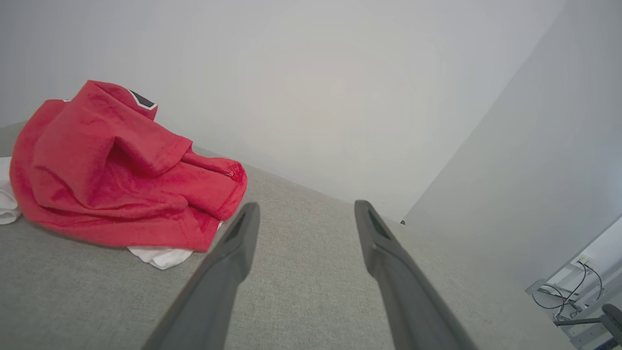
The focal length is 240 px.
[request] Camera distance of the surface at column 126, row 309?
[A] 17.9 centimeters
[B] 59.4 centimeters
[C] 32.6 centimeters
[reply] [A] 17.9 centimeters
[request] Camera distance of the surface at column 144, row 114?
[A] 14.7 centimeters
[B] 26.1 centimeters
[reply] [B] 26.1 centimeters
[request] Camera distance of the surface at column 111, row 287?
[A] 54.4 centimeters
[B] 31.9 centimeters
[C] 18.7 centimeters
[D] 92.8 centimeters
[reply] [C] 18.7 centimeters
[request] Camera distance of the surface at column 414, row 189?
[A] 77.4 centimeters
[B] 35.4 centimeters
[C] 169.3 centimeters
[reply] [A] 77.4 centimeters
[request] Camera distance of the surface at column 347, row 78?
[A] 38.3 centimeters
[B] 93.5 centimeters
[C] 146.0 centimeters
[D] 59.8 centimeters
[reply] [D] 59.8 centimeters
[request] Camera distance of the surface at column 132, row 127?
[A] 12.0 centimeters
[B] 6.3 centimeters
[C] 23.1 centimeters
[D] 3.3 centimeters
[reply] [C] 23.1 centimeters
